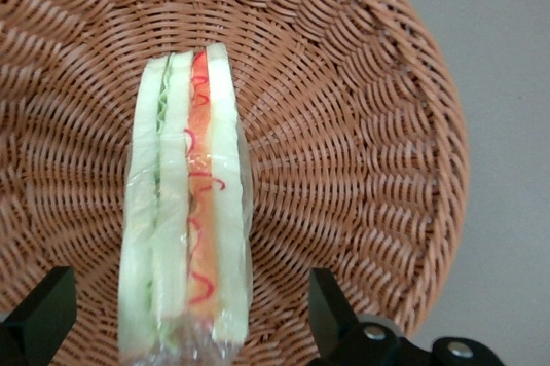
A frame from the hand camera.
<question>The basket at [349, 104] relative to the end effector axis, up/down, as seen from the wrist camera?
A: down by 6 centimeters
B: up by 6 centimeters</question>
<answer>B</answer>
<question>left or right of the gripper, the basket?
A: right
B: left</question>
<answer>A</answer>
<question>how far forward must the claw go to be level with the basket
A: 15 centimeters
B: 9 centimeters</question>
<answer>B</answer>
